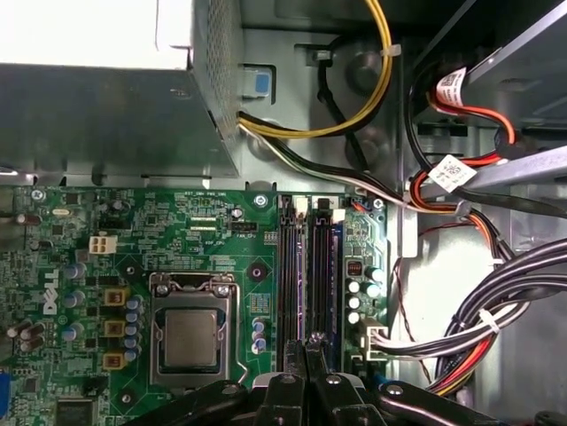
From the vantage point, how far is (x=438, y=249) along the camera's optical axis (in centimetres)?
23.5

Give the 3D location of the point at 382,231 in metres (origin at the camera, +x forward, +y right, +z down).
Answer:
(0.219, 0.062, 0.008)

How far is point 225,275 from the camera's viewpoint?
0.210m

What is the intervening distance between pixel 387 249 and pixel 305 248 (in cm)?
5.8

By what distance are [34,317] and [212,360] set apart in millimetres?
109

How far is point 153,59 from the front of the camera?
7.3 centimetres

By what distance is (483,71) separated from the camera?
154 mm

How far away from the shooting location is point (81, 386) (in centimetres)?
20.4

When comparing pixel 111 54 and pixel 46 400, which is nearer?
pixel 111 54

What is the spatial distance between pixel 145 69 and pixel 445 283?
22.4 centimetres

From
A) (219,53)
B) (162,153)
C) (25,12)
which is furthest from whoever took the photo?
(162,153)

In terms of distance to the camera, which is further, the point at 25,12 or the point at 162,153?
the point at 162,153

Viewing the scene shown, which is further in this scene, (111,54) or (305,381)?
(305,381)

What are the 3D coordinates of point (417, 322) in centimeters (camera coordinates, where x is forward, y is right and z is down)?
(22.9, 8.9, 6.9)

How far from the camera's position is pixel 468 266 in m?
0.236

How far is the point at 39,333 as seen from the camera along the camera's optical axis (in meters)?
0.202

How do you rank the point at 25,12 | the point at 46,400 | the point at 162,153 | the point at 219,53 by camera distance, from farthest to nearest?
the point at 46,400
the point at 162,153
the point at 219,53
the point at 25,12

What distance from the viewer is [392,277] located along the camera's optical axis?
0.746ft

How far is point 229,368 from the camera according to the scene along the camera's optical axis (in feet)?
0.676

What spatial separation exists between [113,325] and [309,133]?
0.508 feet

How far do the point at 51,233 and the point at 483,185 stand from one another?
230mm

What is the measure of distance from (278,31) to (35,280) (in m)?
0.217

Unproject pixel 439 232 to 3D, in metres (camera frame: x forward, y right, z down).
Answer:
(0.235, 0.106, 0.010)
